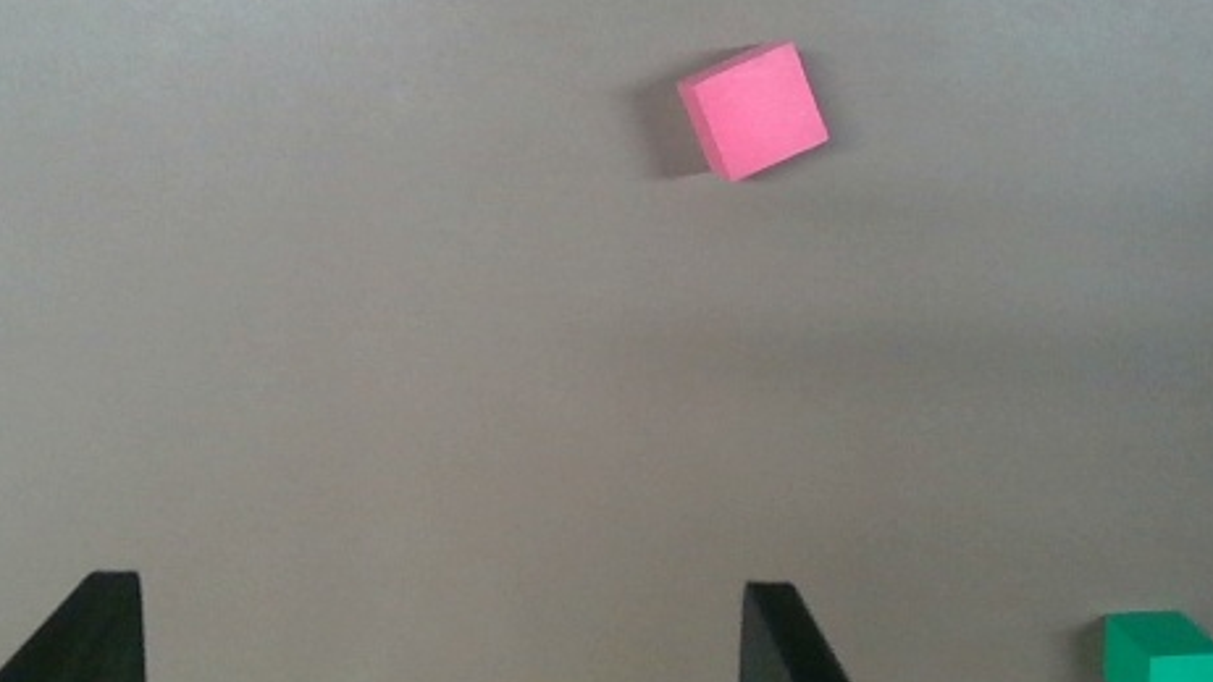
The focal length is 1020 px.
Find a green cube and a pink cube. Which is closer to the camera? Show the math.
Green cube: at (1167, 670), depth ≈ 63.6 cm
Pink cube: at (752, 106), depth ≈ 56.5 cm
Comparison: 56.5 < 63.6
Answer: pink cube
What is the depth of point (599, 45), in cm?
61.5
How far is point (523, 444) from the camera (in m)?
0.66
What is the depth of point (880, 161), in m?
0.62
